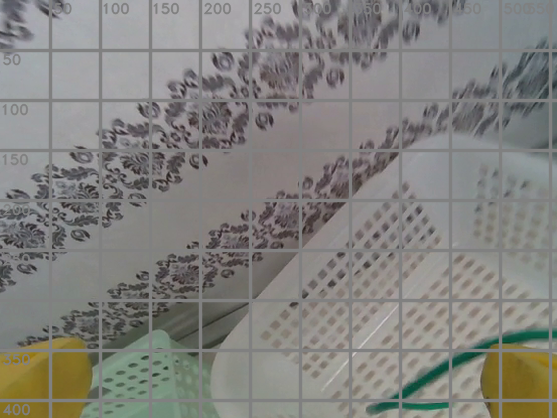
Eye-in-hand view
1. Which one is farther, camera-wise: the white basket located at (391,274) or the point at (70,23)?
the white basket located at (391,274)
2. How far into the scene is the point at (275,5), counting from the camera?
~24.1 centimetres
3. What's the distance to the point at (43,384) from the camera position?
~7.9 centimetres
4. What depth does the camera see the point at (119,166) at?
~29.1 centimetres
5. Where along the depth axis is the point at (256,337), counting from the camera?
~28.8 centimetres
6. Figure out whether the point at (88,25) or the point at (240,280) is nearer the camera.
the point at (88,25)
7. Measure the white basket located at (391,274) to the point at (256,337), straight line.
~12.6 centimetres
